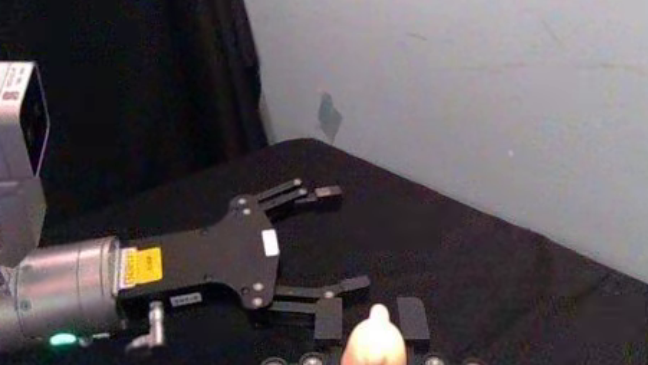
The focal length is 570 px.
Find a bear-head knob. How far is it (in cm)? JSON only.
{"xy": [374, 348], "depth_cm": 12.9}
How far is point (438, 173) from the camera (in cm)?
65.6
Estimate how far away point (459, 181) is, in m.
0.631
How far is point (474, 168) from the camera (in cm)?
60.1
